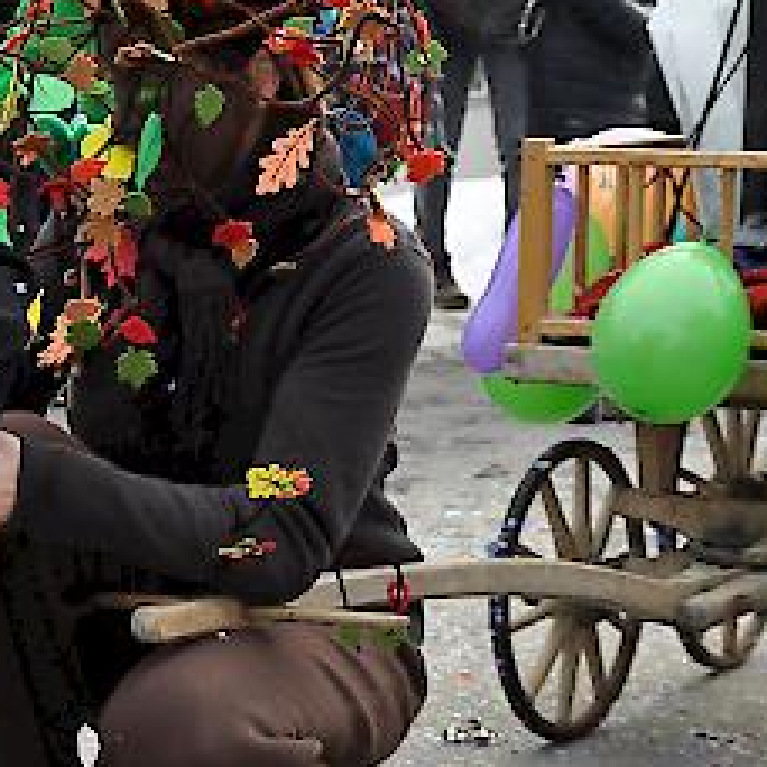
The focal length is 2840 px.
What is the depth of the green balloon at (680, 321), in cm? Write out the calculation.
Opposite edges: (671, 244), (670, 424)
Real size: about 27.6 cm
Apparent size = sqrt((671 - 670)^2 + (424 - 244)^2) = 180 px
Distance from the camera = focal length * real size / apparent size = 2840 * 27.6 / 180 = 435.5 cm
